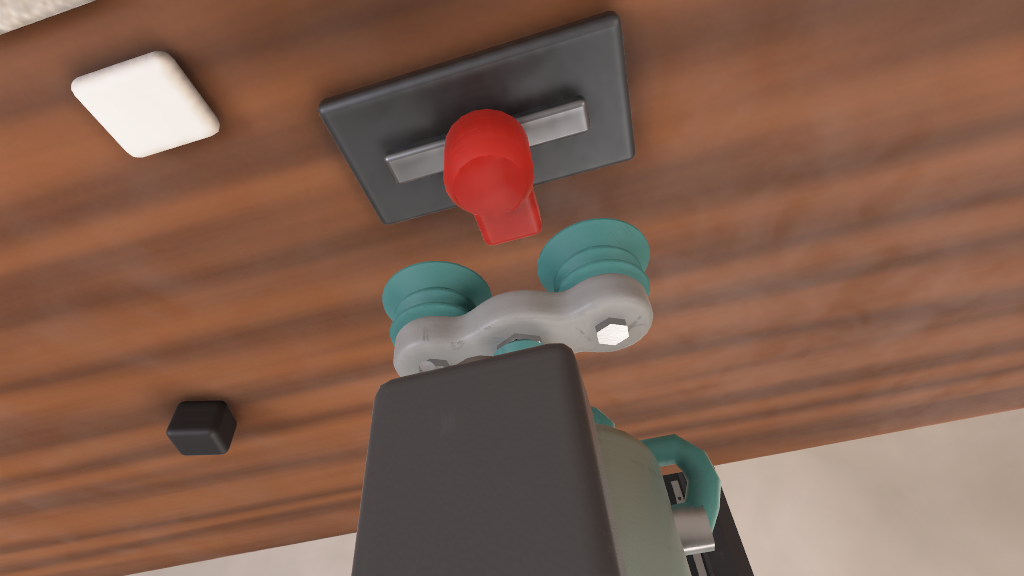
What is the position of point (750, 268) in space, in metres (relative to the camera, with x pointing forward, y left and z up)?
(0.245, -0.113, 0.009)

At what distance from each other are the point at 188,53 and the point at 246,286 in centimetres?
10.1

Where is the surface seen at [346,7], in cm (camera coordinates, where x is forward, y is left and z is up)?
(15.3, 4.9, 8.3)

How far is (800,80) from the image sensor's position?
0.180m

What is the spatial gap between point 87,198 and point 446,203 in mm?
132

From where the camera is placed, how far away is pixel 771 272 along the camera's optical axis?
0.248 metres

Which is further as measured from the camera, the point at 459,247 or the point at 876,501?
the point at 876,501

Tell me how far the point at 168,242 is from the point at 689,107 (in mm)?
208

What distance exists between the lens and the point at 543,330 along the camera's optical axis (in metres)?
0.133

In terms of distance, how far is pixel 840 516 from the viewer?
170.0 cm

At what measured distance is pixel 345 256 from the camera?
0.221m

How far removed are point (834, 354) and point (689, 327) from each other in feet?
0.327

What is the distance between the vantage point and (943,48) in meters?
0.176

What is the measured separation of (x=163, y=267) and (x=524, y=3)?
0.179m

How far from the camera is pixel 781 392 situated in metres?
0.327

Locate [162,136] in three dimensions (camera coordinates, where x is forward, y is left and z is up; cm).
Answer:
(16.9, 11.4, 4.9)

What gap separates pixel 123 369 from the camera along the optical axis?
26.3 centimetres

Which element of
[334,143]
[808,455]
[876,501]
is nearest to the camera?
[334,143]

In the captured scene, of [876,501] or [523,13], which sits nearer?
[523,13]

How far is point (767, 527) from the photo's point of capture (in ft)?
5.689

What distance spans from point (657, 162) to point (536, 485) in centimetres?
16.4

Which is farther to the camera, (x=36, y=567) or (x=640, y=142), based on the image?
(x=36, y=567)

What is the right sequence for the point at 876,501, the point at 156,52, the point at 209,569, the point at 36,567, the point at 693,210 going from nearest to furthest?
the point at 156,52
the point at 693,210
the point at 36,567
the point at 876,501
the point at 209,569
